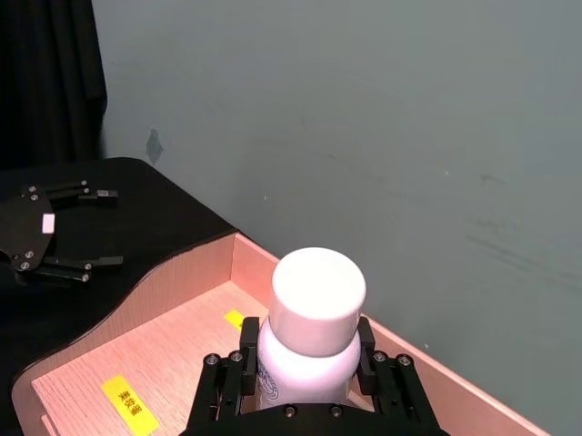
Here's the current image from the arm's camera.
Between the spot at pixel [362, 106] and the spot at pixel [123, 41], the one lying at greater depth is the spot at pixel [123, 41].
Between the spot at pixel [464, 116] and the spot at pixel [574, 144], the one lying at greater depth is the spot at pixel [464, 116].
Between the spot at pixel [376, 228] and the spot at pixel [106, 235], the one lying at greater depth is the spot at pixel [106, 235].
